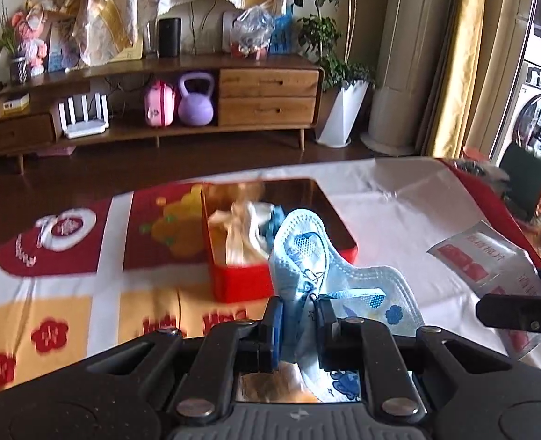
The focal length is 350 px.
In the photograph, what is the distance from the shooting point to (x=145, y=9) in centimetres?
141.3

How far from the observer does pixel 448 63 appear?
147.7cm

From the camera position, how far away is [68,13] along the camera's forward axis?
4.327 feet

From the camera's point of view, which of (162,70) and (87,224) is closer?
(87,224)

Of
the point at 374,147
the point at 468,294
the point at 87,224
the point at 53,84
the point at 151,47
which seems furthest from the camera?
the point at 374,147

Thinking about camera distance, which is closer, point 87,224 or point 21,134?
point 87,224

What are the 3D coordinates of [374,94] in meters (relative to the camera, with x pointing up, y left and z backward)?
(0.730, -0.592, -1.877)

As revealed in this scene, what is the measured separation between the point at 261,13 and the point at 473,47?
3.562ft

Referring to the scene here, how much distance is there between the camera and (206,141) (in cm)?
189.3

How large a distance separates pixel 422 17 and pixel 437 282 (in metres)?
1.596

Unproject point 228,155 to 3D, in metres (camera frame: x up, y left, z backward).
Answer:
(0.332, 0.218, -1.790)

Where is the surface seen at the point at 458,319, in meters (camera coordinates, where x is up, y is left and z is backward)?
(-0.133, -0.246, -0.403)

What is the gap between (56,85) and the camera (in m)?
1.414

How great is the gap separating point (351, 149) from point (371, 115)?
24.8cm

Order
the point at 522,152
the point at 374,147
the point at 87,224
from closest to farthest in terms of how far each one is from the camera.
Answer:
the point at 87,224 < the point at 522,152 < the point at 374,147

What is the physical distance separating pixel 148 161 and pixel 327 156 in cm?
95.1

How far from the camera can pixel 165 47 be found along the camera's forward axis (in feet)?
5.248

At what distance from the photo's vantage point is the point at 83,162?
5.430 ft

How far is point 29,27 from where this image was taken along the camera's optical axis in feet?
4.183

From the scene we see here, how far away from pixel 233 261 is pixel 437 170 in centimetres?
45.7

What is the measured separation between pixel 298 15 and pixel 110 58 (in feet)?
3.377

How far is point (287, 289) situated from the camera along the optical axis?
0.507 feet
